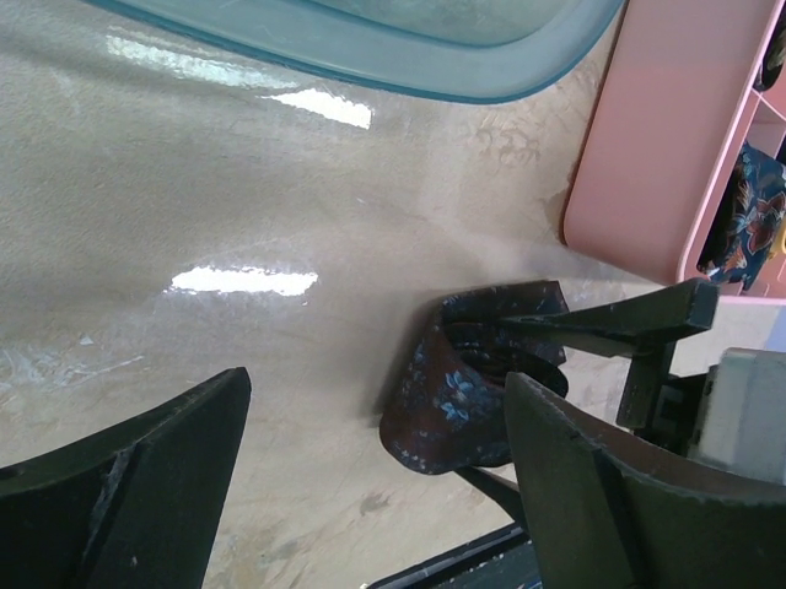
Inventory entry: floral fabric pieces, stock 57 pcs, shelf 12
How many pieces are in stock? 57 pcs
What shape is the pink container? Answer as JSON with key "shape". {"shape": "rectangular"}
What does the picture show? A dark, flower-patterned piece of fabric is held by a black gripper over a shiny beige surface, with a pink container and a teal-rimmed object nearby.
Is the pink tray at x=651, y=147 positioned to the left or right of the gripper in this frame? It's right for the pink tray at x=651, y=147.
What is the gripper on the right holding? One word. Fabric
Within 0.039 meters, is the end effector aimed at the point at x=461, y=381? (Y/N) N
